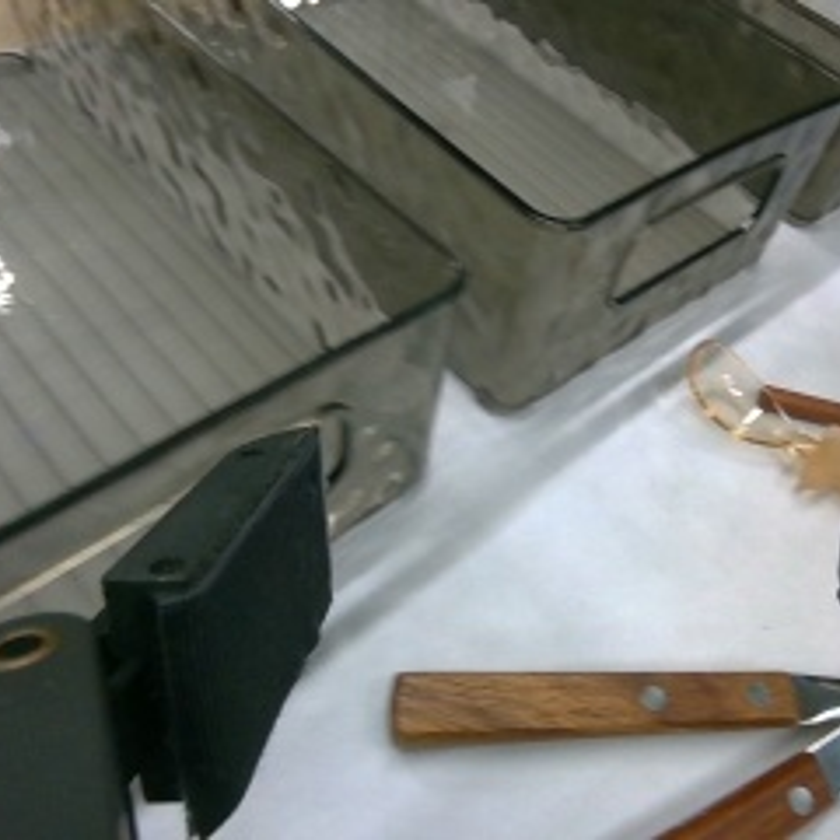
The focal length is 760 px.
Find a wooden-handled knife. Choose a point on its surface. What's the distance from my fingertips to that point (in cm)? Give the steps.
Where the fingertips would meet: pixel (589, 471), depth ≈ 11.4 cm
Wooden-handled knife: pixel (449, 708), depth ≈ 17.3 cm
Ahead = object depth − fingertip depth = 17.3 − 11.4 = 5.9 cm
Right of the fingertips ≈ -2.7 cm
Down from the fingertips ≈ 5.8 cm
Total distance = √(ahead² + right² + down²) = √(5.9² + (-2.7)² + 5.8²) = 8.7 cm
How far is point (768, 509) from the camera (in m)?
0.237
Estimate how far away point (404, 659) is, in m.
0.188
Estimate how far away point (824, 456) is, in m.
0.243
